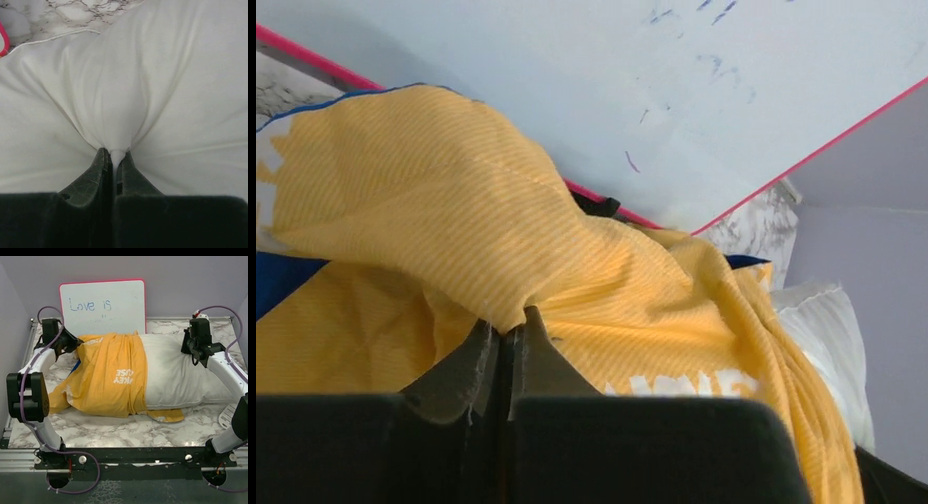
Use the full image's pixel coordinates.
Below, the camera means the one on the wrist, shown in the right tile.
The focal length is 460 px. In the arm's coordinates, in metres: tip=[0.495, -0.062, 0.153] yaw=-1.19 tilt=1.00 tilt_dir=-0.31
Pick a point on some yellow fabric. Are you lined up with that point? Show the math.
Yellow fabric: at (508, 321)
Where the gripper would land if it went straight down: (341, 264)
Gap right in the picture ≈ -0.021 m, after correcting for the viewing angle (in raw pixels, the point is right of the landing spot)
Gap up in the picture ≈ 0.007 m, after correcting for the viewing angle (in raw pixels, the point is below the landing spot)
Picture right, in the arm's axes = (cos(yaw), sin(yaw)) = (cos(-1.19), sin(-1.19)) = (0.372, -0.928)
Picture up, in the arm's axes = (-sin(yaw), cos(yaw)) = (0.928, 0.372)
Move = gap right * picture right + gap up * picture up = -0.021 * (0.372, -0.928) + 0.007 * (0.928, 0.372) = (-0.001, 0.022) m
Goal = tip + move = (0.495, -0.062) + (-0.001, 0.022) = (0.494, -0.040) m
Distance to move = sqrt((-0.001)^2 + 0.022^2) = 0.022 m
Lined up (within 0.02 m)? 0.022 >= 0.02, so no
